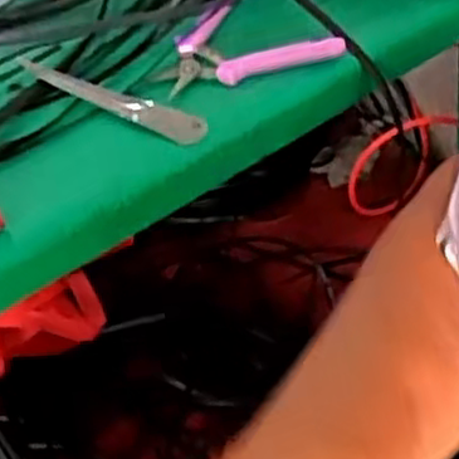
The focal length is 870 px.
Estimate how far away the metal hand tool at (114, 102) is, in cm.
65.8
